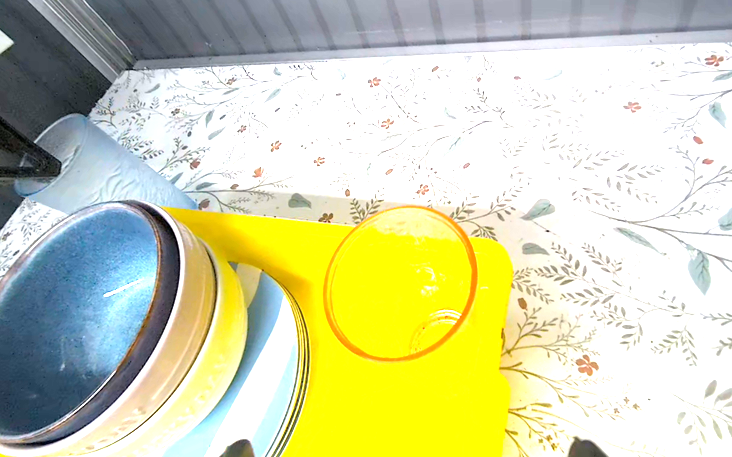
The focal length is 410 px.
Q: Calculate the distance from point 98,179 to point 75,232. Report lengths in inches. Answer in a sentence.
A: The actual distance between point 98,179 and point 75,232 is close to 4.4 inches.
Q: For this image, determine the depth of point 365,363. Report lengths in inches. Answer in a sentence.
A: Point 365,363 has a depth from the camera of 13.5 inches.
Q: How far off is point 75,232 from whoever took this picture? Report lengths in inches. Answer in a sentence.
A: From the viewpoint of this photo, point 75,232 is 12.5 inches away.
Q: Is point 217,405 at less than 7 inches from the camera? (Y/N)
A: N.
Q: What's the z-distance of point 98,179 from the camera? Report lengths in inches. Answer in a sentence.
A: The estimated depth of point 98,179 from the camera is 16.2 inches.
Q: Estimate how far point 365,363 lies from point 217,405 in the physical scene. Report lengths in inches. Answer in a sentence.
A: The straight-line distance between point 217,405 and point 365,363 is 4.5 inches.
